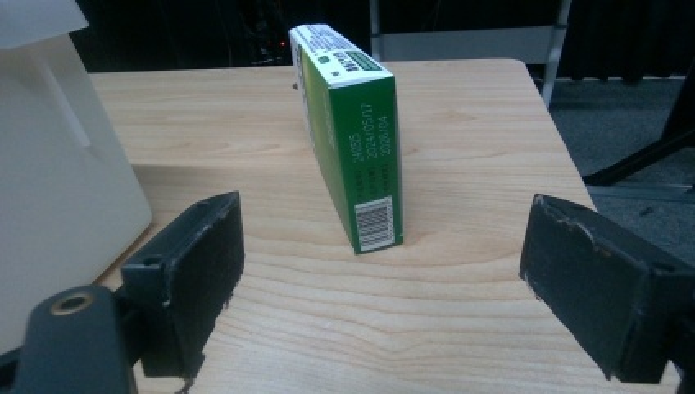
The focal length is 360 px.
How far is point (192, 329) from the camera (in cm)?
6.9
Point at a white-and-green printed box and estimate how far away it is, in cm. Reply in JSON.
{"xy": [346, 84], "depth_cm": 13.9}
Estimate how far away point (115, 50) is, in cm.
145.4
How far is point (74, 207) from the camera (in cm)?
17.5
